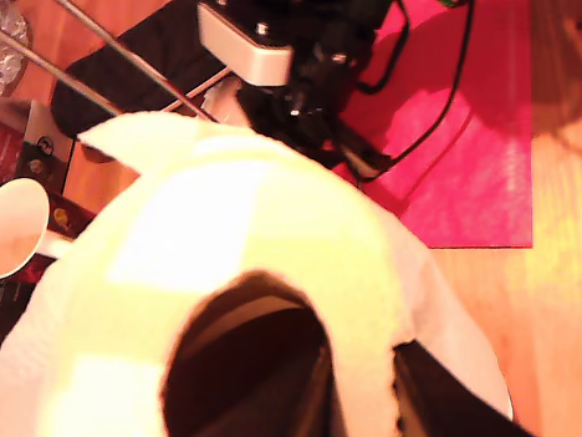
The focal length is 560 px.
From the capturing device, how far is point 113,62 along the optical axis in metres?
0.525

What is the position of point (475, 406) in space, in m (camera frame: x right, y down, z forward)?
(0.030, 0.030, 0.089)

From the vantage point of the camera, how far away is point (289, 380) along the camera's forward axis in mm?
103

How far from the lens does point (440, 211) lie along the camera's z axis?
1.275ft

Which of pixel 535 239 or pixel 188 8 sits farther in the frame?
pixel 188 8

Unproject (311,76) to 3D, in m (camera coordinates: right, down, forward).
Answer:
(0.013, -0.088, 0.350)

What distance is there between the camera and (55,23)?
666 mm

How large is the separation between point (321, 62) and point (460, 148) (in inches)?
4.84

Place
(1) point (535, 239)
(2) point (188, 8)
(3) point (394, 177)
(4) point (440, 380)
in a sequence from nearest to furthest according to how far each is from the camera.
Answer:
(4) point (440, 380)
(1) point (535, 239)
(3) point (394, 177)
(2) point (188, 8)

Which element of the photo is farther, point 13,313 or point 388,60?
point 13,313

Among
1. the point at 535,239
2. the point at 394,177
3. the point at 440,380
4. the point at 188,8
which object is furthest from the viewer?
the point at 188,8

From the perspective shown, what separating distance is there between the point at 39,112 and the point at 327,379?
51.3 centimetres

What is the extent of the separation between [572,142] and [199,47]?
0.308m

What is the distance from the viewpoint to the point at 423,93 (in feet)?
1.390

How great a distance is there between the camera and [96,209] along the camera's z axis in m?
0.543

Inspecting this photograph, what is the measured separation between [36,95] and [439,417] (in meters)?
0.648

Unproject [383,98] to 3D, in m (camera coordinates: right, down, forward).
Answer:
(0.073, -0.094, 0.438)

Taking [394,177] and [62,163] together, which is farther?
[62,163]

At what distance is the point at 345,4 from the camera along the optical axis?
341 millimetres

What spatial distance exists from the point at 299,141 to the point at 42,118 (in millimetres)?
297

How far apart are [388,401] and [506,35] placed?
0.372 metres

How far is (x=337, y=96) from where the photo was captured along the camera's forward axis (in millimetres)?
363

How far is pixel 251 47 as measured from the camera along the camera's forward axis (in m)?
0.320
